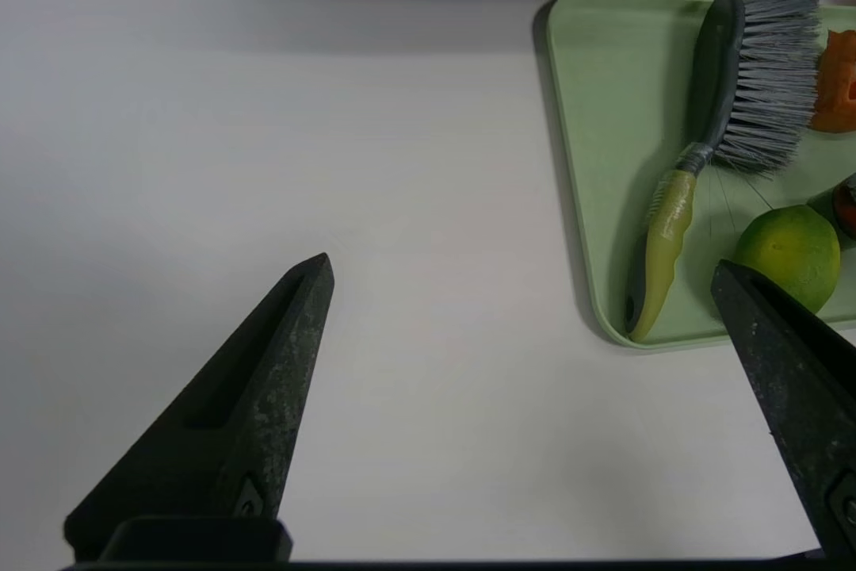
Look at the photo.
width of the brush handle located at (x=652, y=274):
2.6 centimeters.
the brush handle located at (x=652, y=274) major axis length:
11.6 centimeters.
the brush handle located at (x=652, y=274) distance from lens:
31.9 centimeters.
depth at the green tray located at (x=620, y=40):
39.0 centimeters.
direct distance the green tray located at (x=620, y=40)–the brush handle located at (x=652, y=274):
19.4 centimeters.
